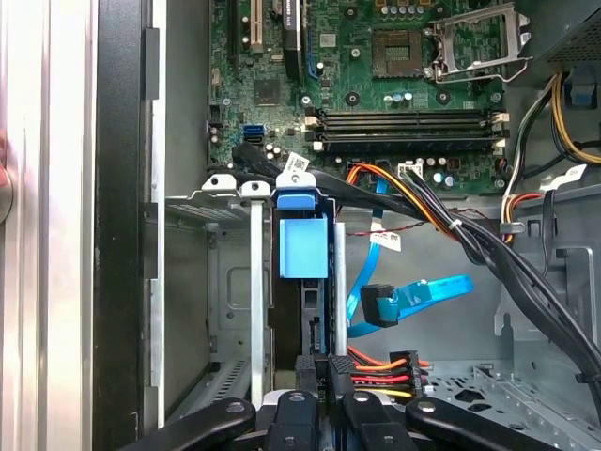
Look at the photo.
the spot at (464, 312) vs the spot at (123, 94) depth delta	16.3cm.
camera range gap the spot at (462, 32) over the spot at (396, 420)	20.3cm.
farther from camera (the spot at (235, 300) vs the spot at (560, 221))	The spot at (235, 300).
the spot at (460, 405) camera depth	24.9cm.
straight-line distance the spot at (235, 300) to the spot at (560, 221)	24.5cm.
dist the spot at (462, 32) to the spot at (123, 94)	28.1cm.
